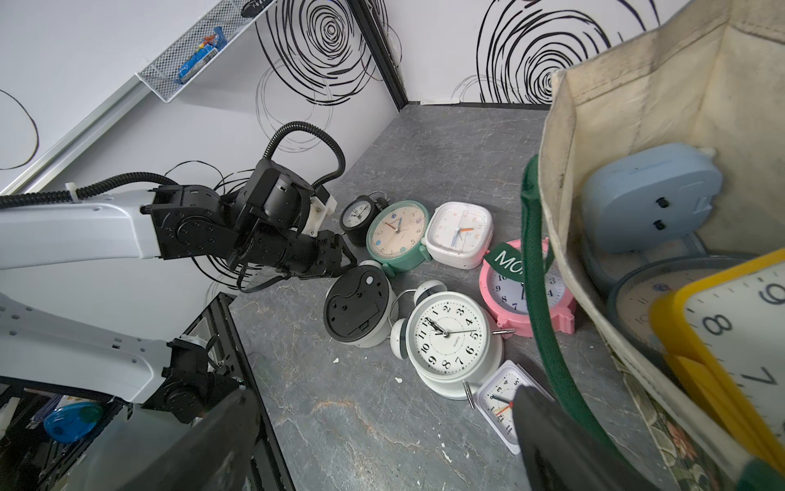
Query: If the photo were rotated a quarter turn clockwise, would the canvas bag at (x=691, y=84) end up nearer the top or bottom?
Result: bottom
Query: Turning the picture 90 degrees anticlockwise into portrait, which half would hold the canvas bag at (x=691, y=84), the top or bottom?
Result: top
